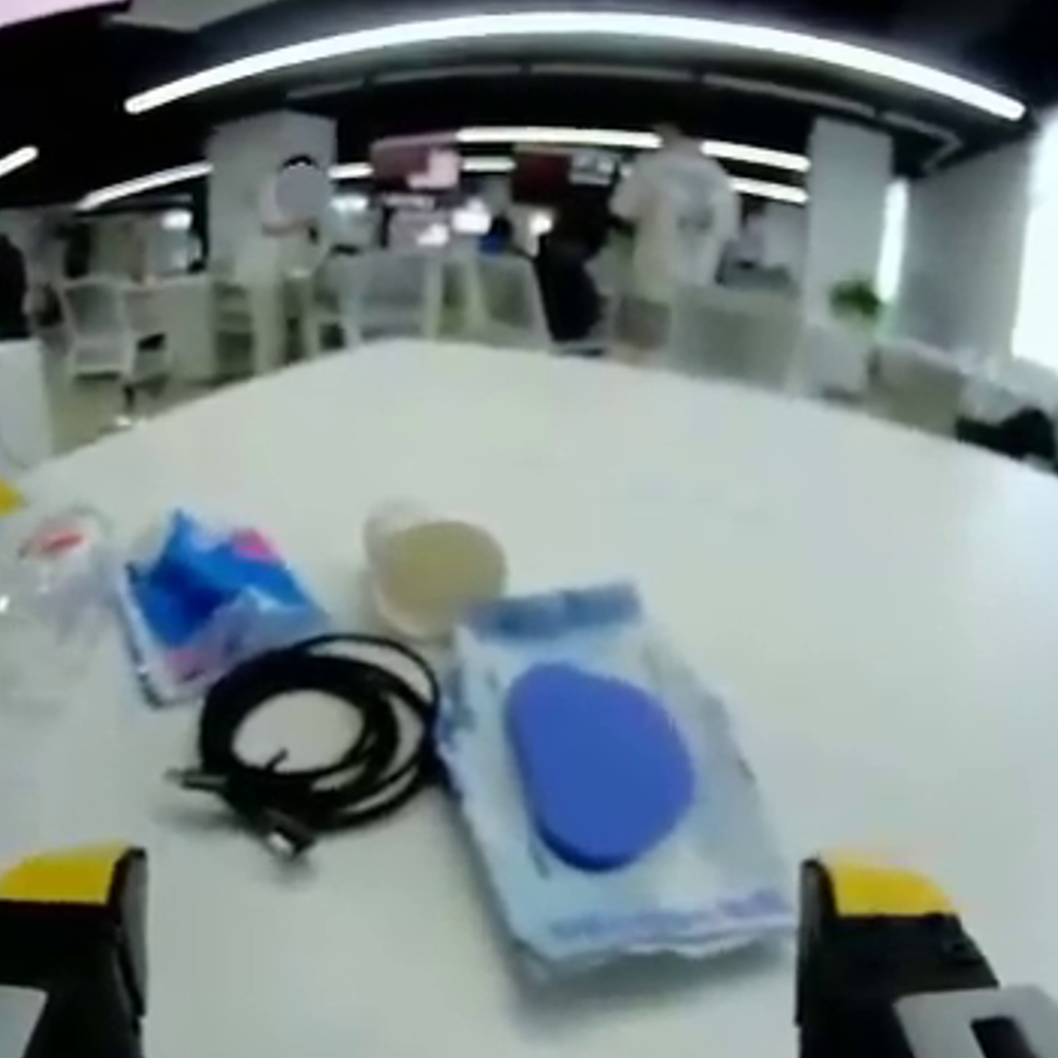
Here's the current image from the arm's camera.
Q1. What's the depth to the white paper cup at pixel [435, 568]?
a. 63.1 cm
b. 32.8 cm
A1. b

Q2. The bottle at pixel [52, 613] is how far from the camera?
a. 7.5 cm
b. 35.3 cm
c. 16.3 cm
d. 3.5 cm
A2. b

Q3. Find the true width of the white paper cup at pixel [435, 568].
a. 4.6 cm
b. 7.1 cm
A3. b

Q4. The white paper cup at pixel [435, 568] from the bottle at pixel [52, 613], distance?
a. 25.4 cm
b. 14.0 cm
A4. a

